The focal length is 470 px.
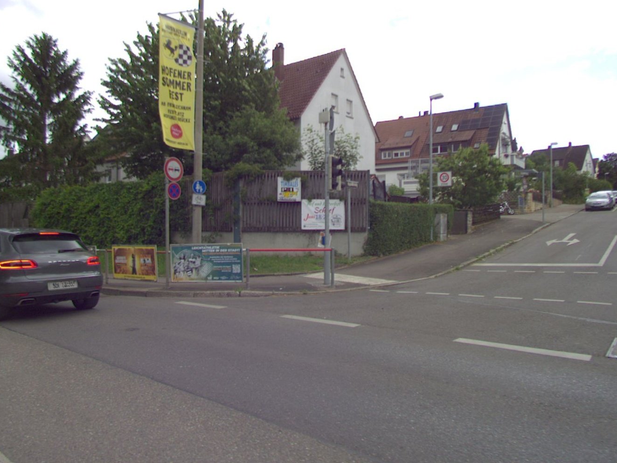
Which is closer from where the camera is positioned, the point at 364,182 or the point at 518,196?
the point at 364,182

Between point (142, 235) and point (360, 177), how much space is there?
896 centimetres

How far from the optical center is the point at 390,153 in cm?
5672

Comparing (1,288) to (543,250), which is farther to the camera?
(543,250)

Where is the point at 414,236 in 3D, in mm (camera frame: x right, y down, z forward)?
(4066, 182, 18211)

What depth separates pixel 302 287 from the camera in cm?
1113

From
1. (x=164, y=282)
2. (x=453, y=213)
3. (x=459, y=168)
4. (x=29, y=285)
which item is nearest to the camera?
(x=29, y=285)

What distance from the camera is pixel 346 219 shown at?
15926mm

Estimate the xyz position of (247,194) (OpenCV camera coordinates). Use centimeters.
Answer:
(-211, -123, 1587)

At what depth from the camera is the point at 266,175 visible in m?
15.9

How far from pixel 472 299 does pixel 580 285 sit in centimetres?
245

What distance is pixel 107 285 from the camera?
727 centimetres

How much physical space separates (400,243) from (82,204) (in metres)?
14.3

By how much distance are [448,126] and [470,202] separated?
29.4m

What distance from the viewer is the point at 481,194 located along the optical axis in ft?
88.5

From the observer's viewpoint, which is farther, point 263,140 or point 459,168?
point 459,168

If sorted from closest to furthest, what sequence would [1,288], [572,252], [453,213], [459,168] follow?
[1,288]
[572,252]
[453,213]
[459,168]

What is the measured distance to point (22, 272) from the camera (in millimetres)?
6723

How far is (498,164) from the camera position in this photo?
26616 millimetres

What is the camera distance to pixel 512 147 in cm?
4945

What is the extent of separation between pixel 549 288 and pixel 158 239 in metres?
13.6

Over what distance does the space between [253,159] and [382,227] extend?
6.31 meters

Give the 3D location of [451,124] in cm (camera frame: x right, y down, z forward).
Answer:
(1619, -1180, 5370)
